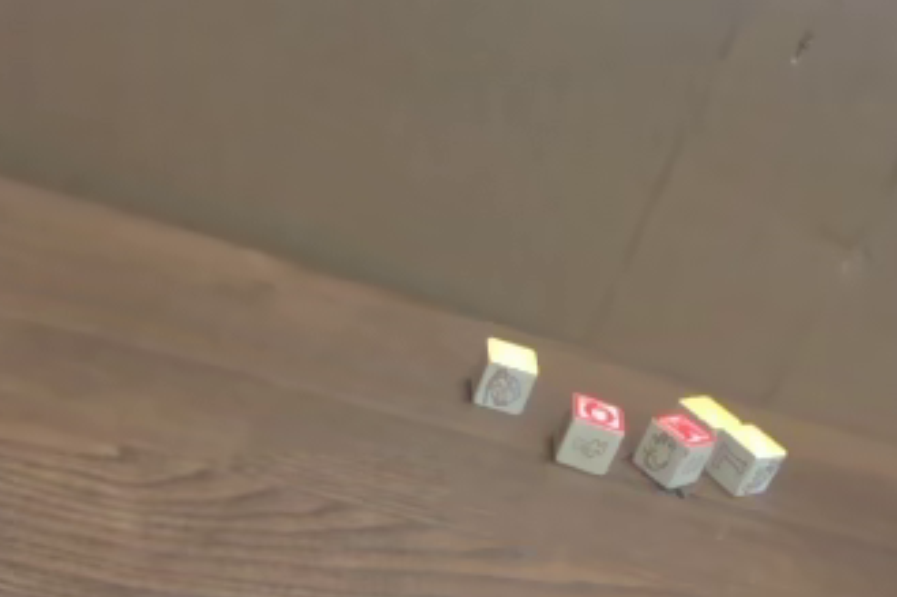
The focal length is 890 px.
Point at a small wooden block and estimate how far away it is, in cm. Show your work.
Position in the image: (677, 445)
Endpoints: (655, 482), (693, 421)
Apparent size = sqrt((693 - 655)^2 + (482 - 421)^2) = 72 px
Real size ≈ 4.0 cm
Depth = focal length * real size / apparent size = 890 * 4.0 / 72 = 49.4 cm
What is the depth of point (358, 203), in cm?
59.8
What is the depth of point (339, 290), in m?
0.591
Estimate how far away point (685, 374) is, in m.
0.658
